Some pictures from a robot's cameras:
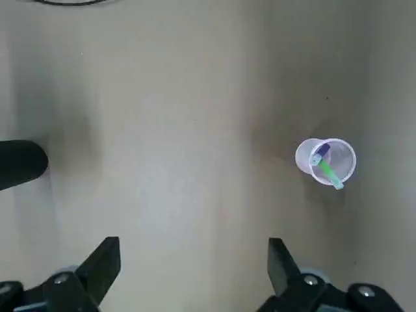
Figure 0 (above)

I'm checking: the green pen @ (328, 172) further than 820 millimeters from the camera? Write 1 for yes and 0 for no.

0

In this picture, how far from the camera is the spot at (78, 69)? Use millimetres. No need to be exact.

around 559 millimeters

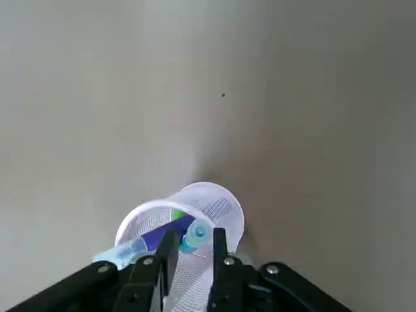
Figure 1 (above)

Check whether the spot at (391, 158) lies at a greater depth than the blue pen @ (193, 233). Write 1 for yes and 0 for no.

1

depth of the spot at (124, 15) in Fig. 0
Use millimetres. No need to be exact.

around 543 millimeters

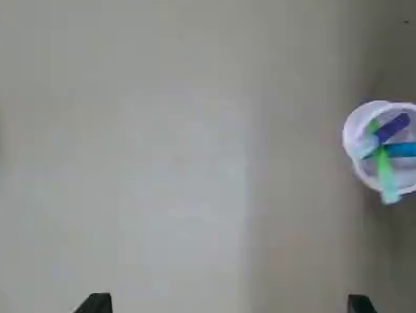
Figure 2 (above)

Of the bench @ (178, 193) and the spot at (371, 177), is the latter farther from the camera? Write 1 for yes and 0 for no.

0

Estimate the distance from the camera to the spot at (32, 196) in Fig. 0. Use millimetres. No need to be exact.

around 600 millimeters

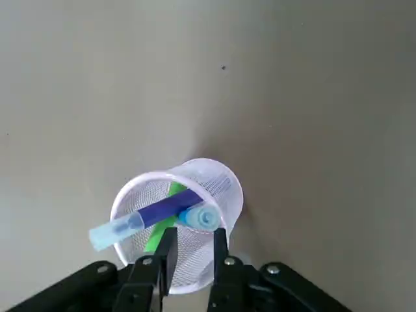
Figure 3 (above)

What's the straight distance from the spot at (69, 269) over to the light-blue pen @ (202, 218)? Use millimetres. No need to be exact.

around 260 millimeters

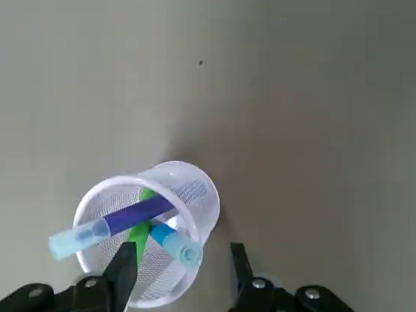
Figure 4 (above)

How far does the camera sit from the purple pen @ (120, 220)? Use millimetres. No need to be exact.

around 200 millimeters

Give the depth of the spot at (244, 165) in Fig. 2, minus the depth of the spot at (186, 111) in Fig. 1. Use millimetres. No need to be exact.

244 millimeters

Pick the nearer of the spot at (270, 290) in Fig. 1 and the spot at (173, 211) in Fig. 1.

the spot at (270, 290) in Fig. 1

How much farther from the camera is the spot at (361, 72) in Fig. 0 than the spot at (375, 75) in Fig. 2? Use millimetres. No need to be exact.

95 millimeters

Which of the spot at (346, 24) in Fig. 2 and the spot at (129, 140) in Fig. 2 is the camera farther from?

the spot at (129, 140) in Fig. 2

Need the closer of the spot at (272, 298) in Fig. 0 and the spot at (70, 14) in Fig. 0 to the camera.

the spot at (272, 298) in Fig. 0

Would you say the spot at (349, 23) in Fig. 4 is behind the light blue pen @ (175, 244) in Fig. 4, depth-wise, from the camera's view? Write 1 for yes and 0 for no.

1

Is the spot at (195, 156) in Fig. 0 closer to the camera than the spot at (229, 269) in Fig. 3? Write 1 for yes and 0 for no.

0

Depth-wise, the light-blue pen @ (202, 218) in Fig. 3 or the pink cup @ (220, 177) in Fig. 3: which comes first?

the light-blue pen

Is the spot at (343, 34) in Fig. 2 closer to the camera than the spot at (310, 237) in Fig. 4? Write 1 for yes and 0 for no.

0

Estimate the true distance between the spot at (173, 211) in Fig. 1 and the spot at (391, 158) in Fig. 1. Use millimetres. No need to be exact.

around 197 millimeters

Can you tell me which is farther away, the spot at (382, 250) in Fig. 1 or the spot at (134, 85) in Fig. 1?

the spot at (134, 85) in Fig. 1

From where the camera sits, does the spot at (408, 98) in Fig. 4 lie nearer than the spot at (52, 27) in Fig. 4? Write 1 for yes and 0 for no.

1

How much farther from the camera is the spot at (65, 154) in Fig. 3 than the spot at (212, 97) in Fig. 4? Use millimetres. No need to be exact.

50 millimeters

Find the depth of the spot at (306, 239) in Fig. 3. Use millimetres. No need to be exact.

around 247 millimeters

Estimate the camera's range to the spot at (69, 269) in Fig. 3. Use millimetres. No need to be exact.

around 338 millimeters

